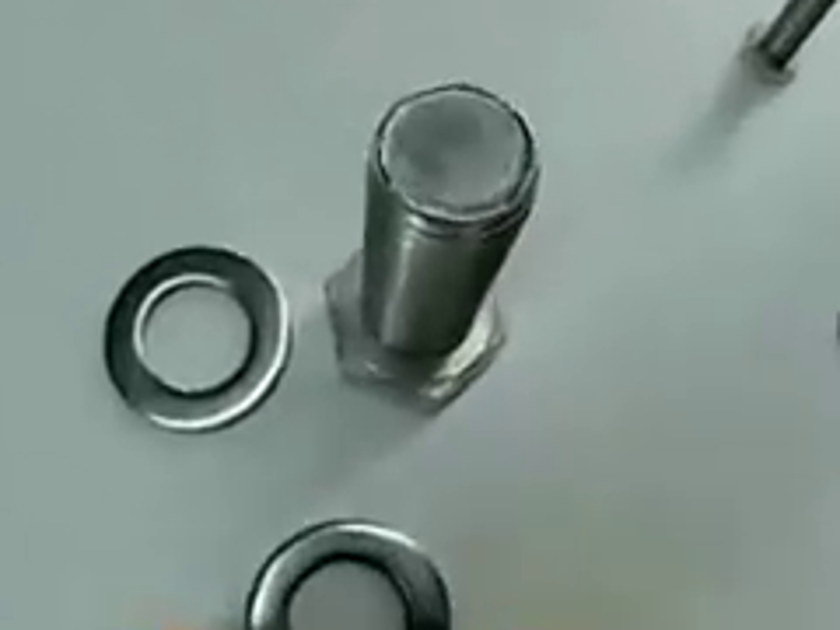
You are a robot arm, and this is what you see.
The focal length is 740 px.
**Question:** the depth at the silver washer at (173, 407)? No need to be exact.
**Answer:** Around 14 centimeters.

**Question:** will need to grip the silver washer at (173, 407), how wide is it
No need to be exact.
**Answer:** Around 4 centimeters.

